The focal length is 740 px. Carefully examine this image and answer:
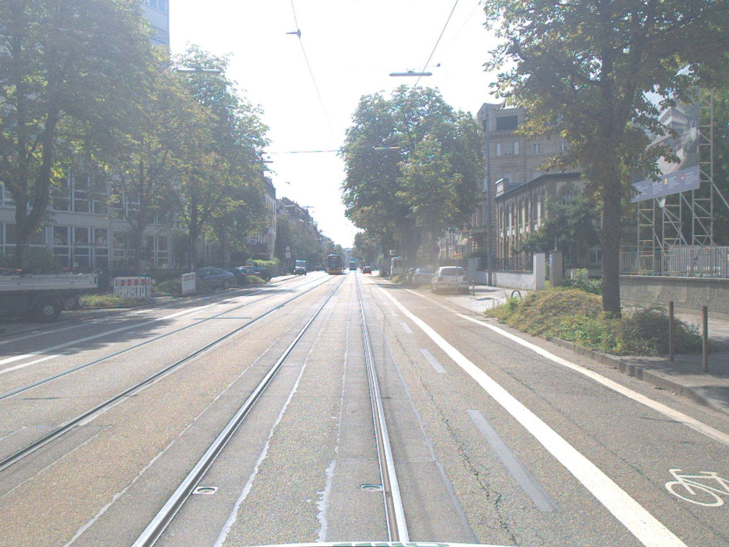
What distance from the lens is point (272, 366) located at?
1150 centimetres

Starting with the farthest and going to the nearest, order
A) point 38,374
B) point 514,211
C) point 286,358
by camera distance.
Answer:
point 514,211 → point 286,358 → point 38,374

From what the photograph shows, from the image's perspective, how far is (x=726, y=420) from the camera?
8.15 meters

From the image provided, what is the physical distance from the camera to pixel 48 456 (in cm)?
613

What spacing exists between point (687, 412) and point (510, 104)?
9166 millimetres

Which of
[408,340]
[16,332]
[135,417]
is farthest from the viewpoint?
[16,332]

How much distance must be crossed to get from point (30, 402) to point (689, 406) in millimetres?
7802

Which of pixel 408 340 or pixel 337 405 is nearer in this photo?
pixel 337 405

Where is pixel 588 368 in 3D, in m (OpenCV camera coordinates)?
(3.53, 1.43, 11.66)

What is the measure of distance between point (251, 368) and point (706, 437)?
641cm

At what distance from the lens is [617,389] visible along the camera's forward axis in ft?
32.2

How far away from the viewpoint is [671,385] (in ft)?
33.0

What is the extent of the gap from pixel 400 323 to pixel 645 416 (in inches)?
441

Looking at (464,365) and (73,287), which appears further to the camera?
(73,287)

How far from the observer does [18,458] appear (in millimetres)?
6216

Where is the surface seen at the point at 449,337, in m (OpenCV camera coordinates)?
(1.86, 1.32, 16.10)

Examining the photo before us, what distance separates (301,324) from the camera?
1902 cm

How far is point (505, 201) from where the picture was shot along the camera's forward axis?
7364 cm

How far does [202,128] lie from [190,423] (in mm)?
32743

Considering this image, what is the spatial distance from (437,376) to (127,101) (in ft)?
52.1

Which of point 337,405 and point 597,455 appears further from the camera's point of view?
point 337,405

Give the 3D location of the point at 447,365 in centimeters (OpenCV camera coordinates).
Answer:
(131, 138, 1164)

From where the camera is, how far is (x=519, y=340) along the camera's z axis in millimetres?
15478
